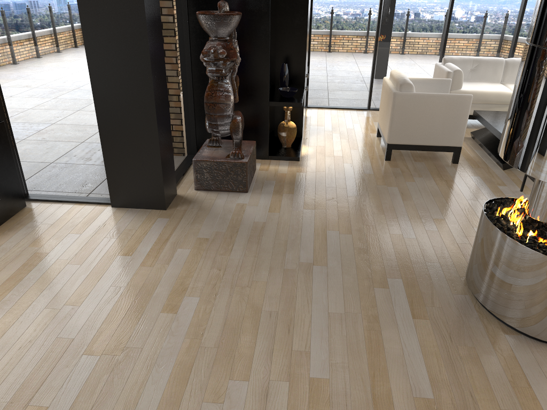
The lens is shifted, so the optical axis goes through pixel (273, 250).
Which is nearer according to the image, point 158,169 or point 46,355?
point 46,355

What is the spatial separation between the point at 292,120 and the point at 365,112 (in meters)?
1.94

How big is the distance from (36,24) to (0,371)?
260cm

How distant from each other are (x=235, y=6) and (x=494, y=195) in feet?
10.1

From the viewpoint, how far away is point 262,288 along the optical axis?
307 cm

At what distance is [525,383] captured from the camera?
2.37 meters

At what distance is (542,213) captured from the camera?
102 inches

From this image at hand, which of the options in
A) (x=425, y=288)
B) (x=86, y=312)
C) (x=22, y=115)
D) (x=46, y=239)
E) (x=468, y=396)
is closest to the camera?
(x=468, y=396)

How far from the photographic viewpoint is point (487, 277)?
2820mm

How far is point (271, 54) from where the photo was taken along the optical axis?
493 cm

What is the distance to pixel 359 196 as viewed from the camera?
4.41 metres

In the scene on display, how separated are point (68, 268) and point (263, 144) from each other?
2680 millimetres

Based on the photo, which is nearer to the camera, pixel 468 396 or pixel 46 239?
pixel 468 396

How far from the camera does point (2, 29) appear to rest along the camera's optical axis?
3.56 meters

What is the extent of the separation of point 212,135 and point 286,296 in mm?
2357

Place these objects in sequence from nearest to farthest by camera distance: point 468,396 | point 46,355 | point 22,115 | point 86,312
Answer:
1. point 468,396
2. point 46,355
3. point 86,312
4. point 22,115

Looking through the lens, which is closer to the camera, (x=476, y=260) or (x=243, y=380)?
(x=243, y=380)

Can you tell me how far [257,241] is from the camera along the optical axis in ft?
11.9

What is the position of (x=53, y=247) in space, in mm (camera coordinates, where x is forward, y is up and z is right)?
(3491, 20, -1627)

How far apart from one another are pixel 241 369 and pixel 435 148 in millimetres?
3812

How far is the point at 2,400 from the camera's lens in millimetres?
2222

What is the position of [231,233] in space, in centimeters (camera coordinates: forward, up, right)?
(373, 13, -33)

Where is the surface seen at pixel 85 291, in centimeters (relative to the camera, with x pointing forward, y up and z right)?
(301, -26, -120)
